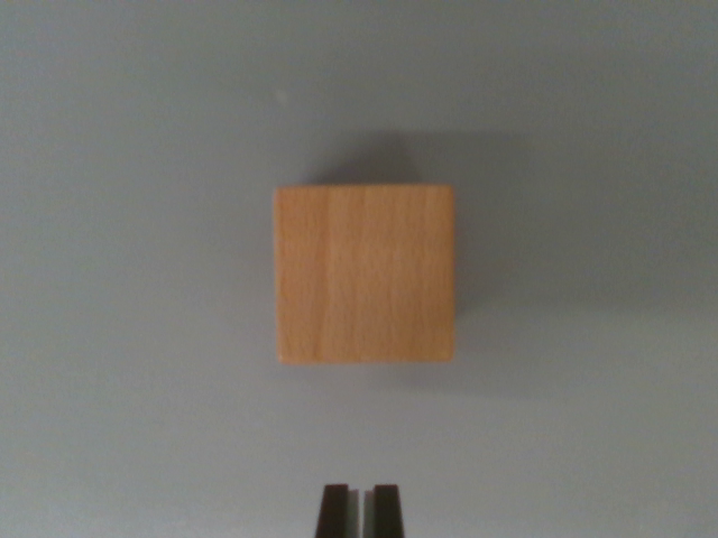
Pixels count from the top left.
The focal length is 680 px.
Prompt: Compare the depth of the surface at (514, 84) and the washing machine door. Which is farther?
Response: This photo doesn't show any washing machine door.

Prompt: At what distance from the camera does the surface at (701, 434) appear? A rough figure will do.
Response: The depth at the surface at (701, 434) is 21cm.

Prompt: dist the wooden cube at (366, 276) to the surface at (445, 411)? A rough figure will do.
Response: Taking depth into account, the wooden cube at (366, 276) and the surface at (445, 411) are 7cm apart.

Prompt: Is the surface at (313, 58) at less than 33cm from the camera? Reply YES or NO.
Response: YES

